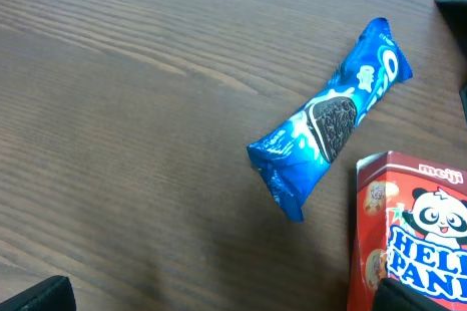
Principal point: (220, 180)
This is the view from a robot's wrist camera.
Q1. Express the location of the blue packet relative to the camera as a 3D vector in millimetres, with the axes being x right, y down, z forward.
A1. 41, -14, 184

